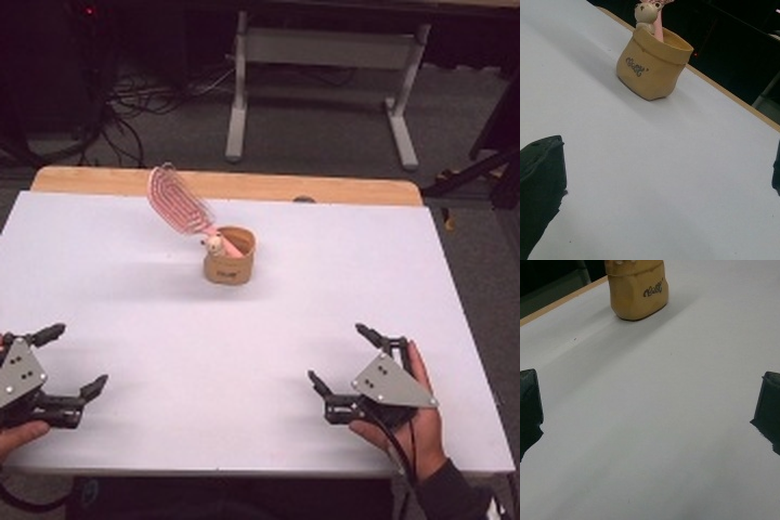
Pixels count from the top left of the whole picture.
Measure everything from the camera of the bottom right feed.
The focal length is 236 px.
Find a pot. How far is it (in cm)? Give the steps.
Location: (637, 289)
Edge pixels: (609, 292), (667, 283)
Apparent size = √((667 - 609)² + (292 - 283)²) = 59 px
Real size ≈ 8.0 cm
Depth = focal length · real size / apparent size = 236 · 8.0 / 59 = 32.0 cm
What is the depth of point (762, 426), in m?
0.09
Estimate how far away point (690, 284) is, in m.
0.38
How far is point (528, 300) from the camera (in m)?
1.63
